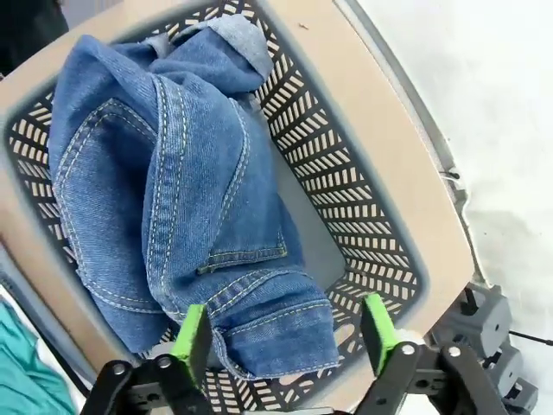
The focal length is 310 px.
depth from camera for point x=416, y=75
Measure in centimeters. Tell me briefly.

The depth is 139.3 cm.

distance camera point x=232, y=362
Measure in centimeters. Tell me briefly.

Approximately 19.8 cm.

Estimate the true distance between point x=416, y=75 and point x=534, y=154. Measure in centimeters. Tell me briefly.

That's roughly 71.5 cm.

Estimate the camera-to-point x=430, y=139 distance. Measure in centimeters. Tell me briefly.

Approximately 150.7 cm.

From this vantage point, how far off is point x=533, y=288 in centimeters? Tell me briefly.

Maybe 128.9 cm.

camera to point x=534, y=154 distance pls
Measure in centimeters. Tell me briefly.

The depth is 102.4 cm.

